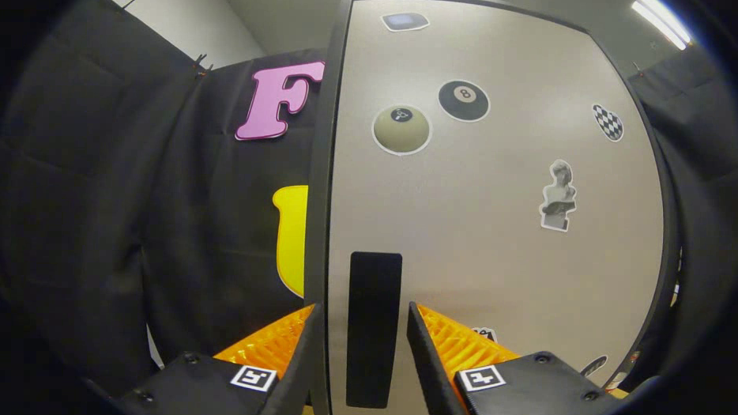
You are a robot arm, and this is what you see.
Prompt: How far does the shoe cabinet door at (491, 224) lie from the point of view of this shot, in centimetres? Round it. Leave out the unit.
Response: 17

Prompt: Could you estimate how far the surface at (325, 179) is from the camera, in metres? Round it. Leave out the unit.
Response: 0.19

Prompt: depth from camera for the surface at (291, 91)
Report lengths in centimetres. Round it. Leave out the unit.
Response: 72

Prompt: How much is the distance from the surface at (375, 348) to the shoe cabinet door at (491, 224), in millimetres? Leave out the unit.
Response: 128

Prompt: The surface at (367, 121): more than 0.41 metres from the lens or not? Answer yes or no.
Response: no

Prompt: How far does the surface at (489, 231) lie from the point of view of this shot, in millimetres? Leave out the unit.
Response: 170

